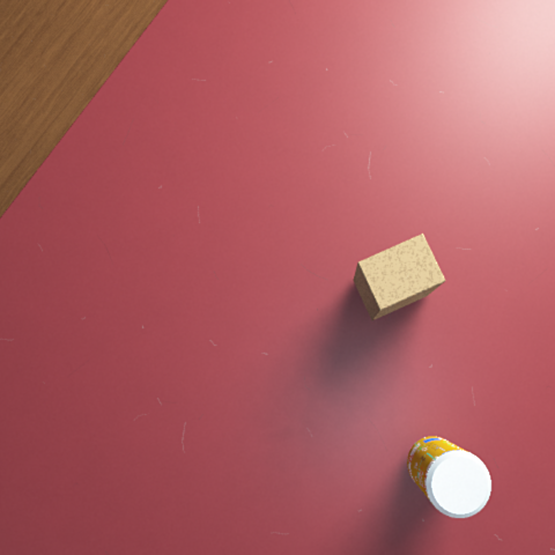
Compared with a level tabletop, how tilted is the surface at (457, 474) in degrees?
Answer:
0
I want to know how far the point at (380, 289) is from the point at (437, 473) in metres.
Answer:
0.163
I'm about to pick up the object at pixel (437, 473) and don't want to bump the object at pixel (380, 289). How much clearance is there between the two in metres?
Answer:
0.131
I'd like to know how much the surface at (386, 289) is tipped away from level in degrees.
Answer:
0
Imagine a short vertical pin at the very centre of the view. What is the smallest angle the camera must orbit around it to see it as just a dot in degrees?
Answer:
10
